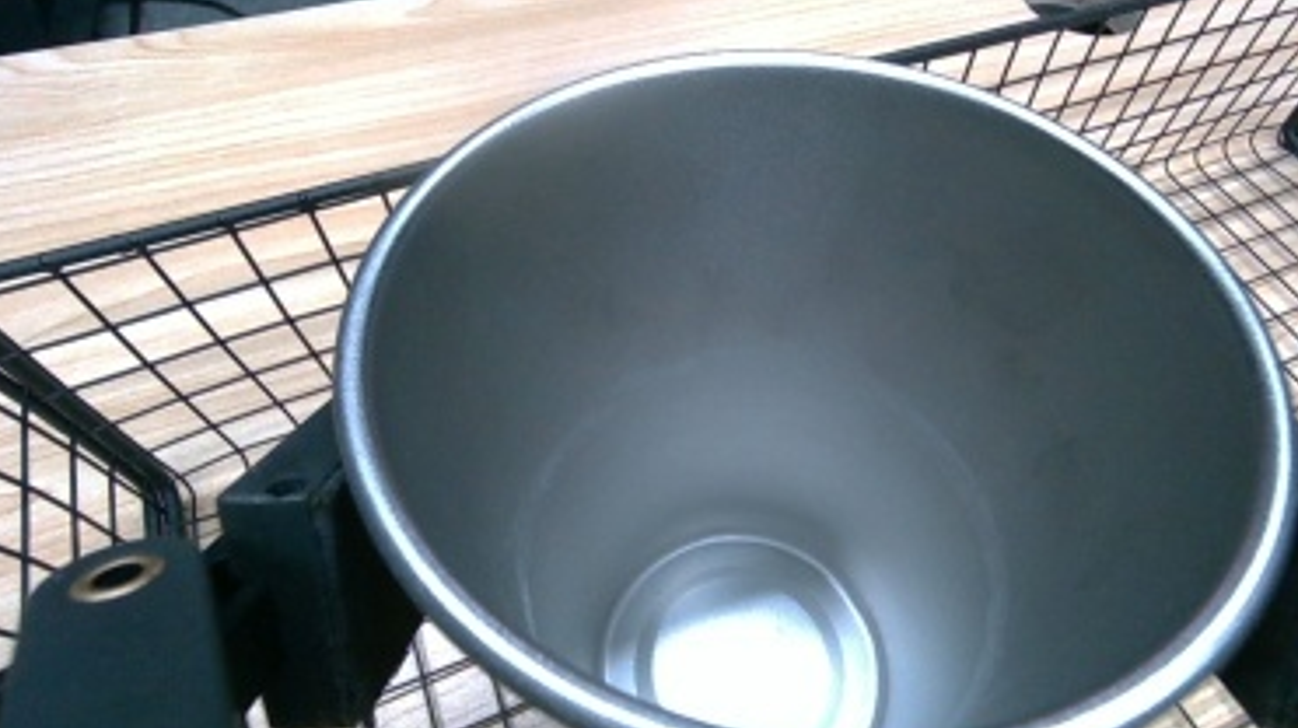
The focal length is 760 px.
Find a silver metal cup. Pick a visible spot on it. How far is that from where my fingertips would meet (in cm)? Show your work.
Where the fingertips would meet: at (769, 383), depth ≈ 11.2 cm
Silver metal cup: at (816, 435), depth ≈ 12.4 cm
Forward = object depth − fingertip depth = 12.4 − 11.2 = 1.2 cm
Right of the fingertips ≈ 0.9 cm
Down from the fingertips ≈ 0.9 cm
Total distance = √(forward² + right² + down²) = √(1.2² + 0.9² + 0.9²) = 1.7 cm
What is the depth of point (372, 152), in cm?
24.1
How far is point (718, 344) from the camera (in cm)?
11.5
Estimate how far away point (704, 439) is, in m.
0.128
